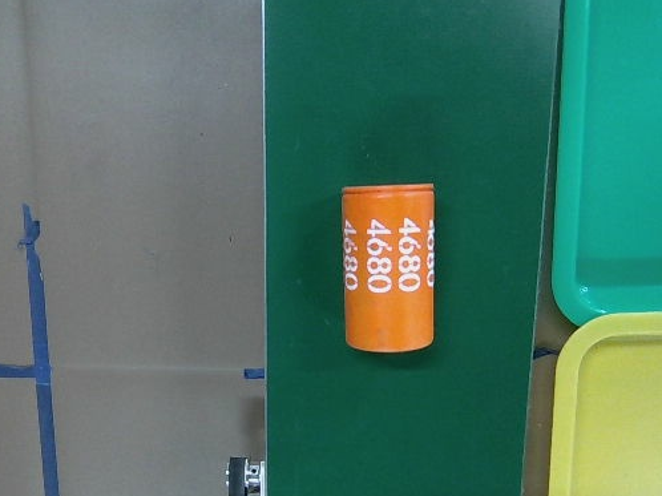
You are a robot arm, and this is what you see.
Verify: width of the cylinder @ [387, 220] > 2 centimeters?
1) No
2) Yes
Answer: 2
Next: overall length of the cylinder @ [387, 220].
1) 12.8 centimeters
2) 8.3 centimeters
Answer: 2
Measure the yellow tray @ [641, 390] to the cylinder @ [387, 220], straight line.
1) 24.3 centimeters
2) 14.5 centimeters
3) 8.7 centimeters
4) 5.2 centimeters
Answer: 1
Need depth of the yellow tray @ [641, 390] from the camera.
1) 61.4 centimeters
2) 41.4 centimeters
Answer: 2
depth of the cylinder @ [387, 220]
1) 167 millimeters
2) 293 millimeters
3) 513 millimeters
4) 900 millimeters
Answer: 2
